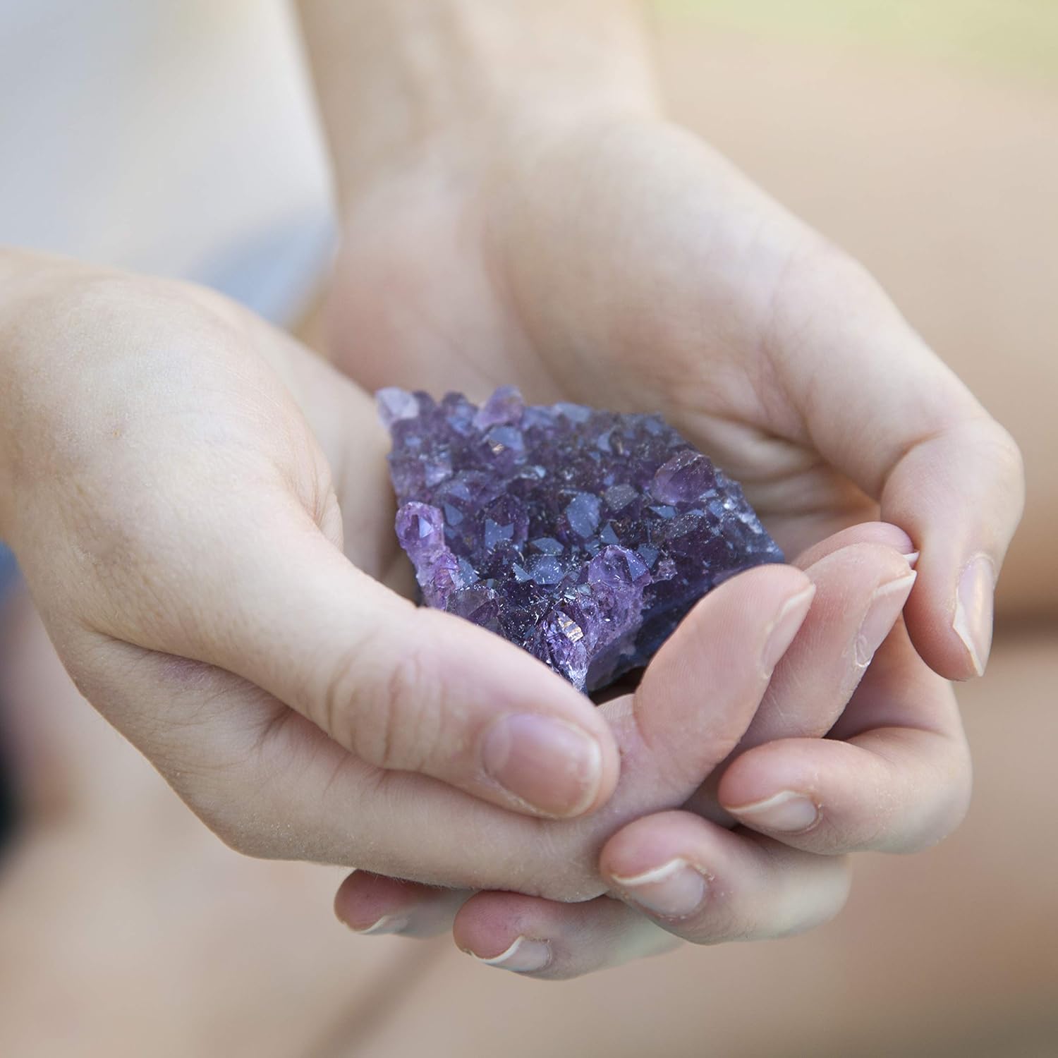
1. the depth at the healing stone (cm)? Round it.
25
